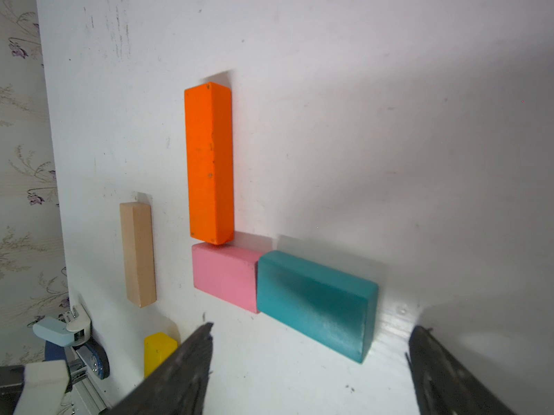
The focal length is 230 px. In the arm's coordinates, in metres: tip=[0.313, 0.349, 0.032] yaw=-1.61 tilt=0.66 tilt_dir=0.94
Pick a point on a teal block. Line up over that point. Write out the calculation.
Teal block: pixel (315, 303)
Where the gripper would land: (327, 328)
Gap right in the image ≈ -0.005 m
Gap up in the image ≈ 0.009 m
Image right, in the arm's axes = (cos(yaw), sin(yaw)) = (cos(-1.61), sin(-1.61)) = (-0.039, -0.999)
Image up, in the arm's axes = (-sin(yaw), cos(yaw)) = (0.999, -0.039)
Move = gap right × image right + gap up × image up = -0.005 × (-0.039, -0.999) + 0.009 × (0.999, -0.039) = (0.009, 0.005) m
New position = tip + move = (0.313, 0.349) + (0.009, 0.005) = (0.322, 0.354) m
Distance to move = √(0.009² + 0.005²) = 0.010 m
Already lined up (within 0.02 m)? 0.010 < 0.02, so yes
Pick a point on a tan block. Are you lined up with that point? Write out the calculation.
Tan block: pixel (137, 253)
Where the gripper would land: (327, 328)
Gap right in the image ≈ -0.182 m
Gap up in the image ≈ 0.000 m
Image right, in the arm's axes = (cos(yaw), sin(yaw)) = (cos(-1.61), sin(-1.61)) = (-0.039, -0.999)
Image up, in the arm's axes = (-sin(yaw), cos(yaw)) = (0.999, -0.039)
Move = gap right × image right + gap up × image up = -0.182 × (-0.039, -0.999) + 0.000 × (0.999, -0.039) = (0.007, 0.182) m
New position = tip + move = (0.313, 0.349) + (0.007, 0.182) = (0.320, 0.531) m
Distance to move = √(0.007² + 0.182²) = 0.182 m
Lined up (within 0.02 m)? 0.182 ≥ 0.02, so no
